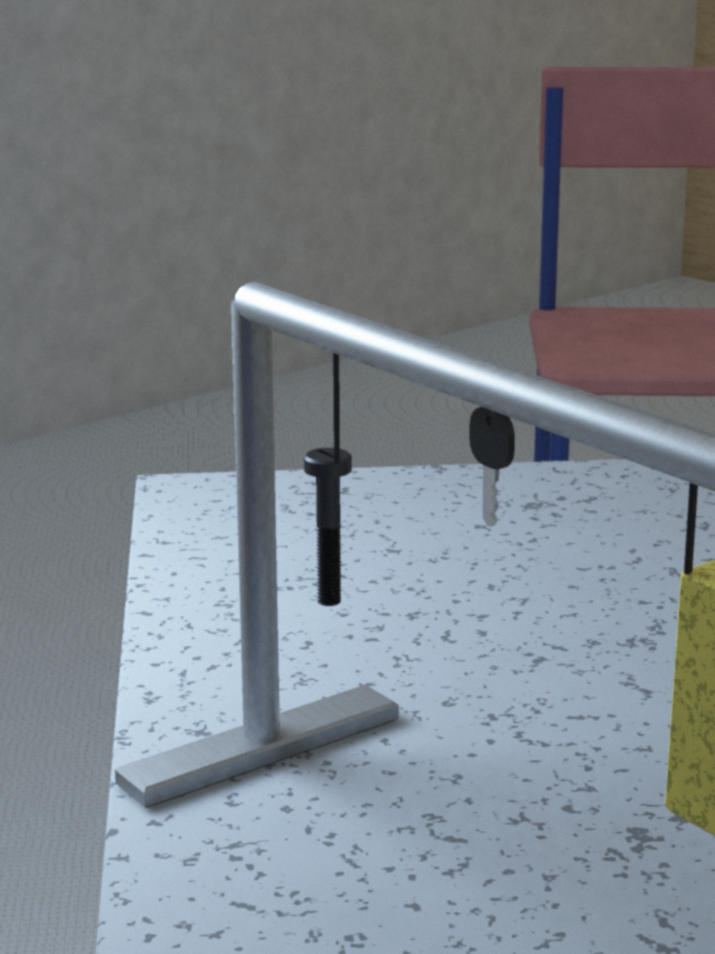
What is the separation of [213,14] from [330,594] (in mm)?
3140

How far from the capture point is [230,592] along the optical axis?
1128 mm

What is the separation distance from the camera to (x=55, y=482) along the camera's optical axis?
3.458 m

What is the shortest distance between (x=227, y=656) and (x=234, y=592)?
97 mm

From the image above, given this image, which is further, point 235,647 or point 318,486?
point 235,647

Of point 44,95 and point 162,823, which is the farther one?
point 44,95

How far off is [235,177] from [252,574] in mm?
3141

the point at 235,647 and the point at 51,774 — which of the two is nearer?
the point at 235,647

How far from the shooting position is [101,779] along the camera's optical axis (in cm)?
233.9

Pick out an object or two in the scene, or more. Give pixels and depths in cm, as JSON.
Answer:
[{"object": "key", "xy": [491, 453], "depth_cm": 71.8}]

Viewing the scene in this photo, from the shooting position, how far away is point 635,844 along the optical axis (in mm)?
838

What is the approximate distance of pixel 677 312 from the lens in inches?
112.49

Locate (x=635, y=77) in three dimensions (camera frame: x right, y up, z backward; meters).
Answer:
(0.439, 0.630, -2.753)

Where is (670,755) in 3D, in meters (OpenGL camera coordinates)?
(0.119, -0.106, -0.663)

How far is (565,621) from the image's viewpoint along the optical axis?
108.3 cm

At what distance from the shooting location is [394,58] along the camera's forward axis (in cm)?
416.8

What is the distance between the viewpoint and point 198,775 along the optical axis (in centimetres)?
88.4

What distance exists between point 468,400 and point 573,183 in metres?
4.117
